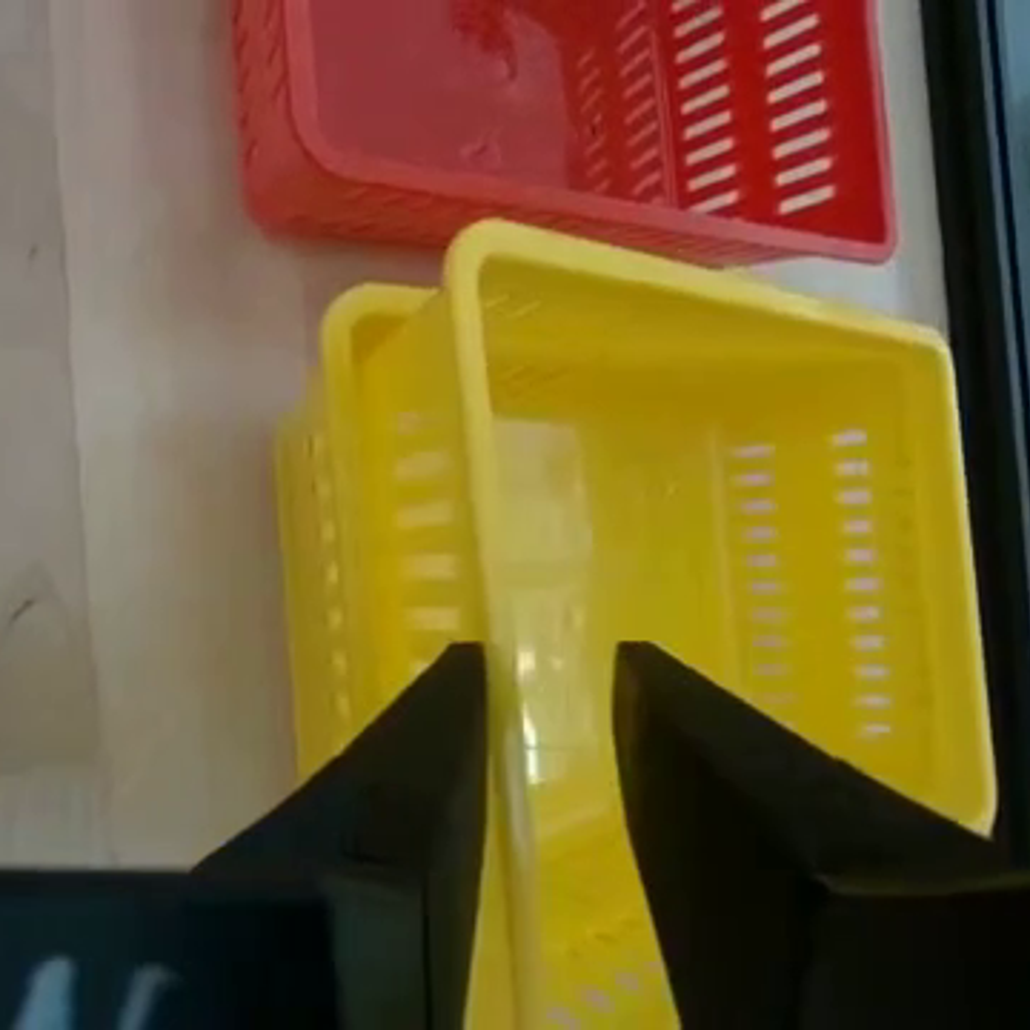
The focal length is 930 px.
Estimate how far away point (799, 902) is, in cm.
6.1
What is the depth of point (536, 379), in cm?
18.3
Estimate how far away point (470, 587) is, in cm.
11.0
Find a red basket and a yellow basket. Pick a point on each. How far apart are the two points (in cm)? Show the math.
Red basket: pixel (662, 127), depth ≈ 24.2 cm
Yellow basket: pixel (616, 447), depth ≈ 21.8 cm
Offset in the image plane ≈ 8.8 cm
Depth offset = 24.2 − 21.8 = 2.4 cm
Straight-line distance = √(offset in the image plane² + depth offset²) = √(8.8² + 2.4²) = 9.1 cm
